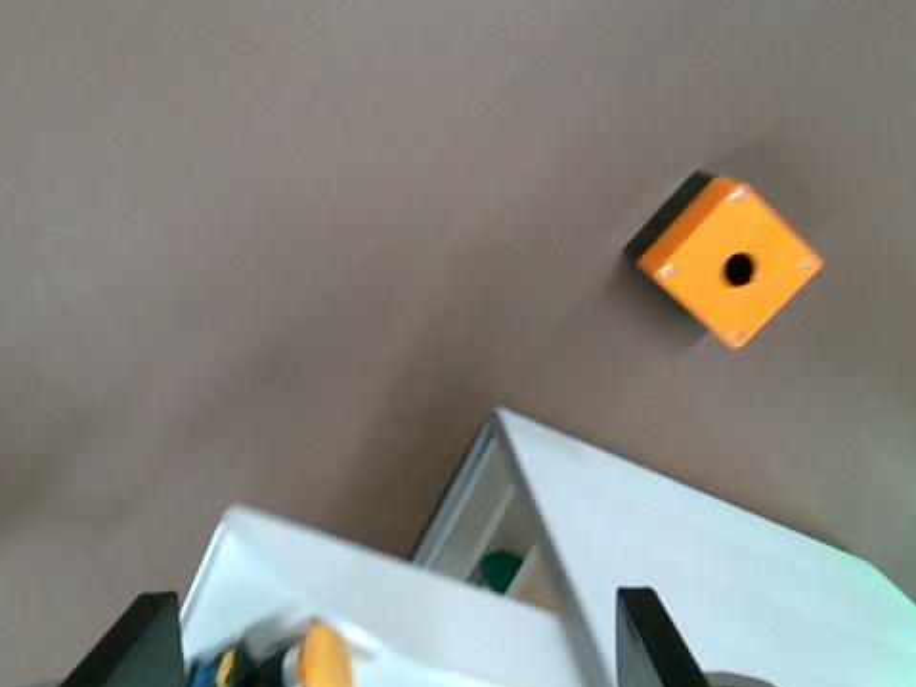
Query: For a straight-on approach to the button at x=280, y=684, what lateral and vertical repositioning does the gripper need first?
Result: left by 5.5 cm / down by 9.3 cm
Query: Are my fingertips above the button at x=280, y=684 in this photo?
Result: yes
